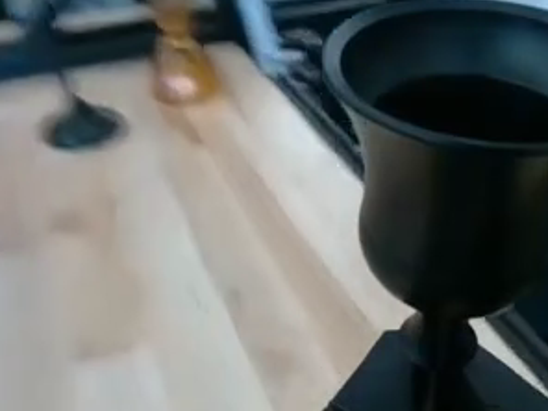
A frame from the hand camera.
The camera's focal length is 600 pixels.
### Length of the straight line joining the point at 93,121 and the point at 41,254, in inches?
6.8 inches

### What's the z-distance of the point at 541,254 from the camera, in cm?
8.0 centimetres

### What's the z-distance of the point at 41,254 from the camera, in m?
0.445 metres

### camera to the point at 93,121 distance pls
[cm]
57.8 centimetres

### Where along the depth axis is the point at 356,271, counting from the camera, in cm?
40.4 centimetres

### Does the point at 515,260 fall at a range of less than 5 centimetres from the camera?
no

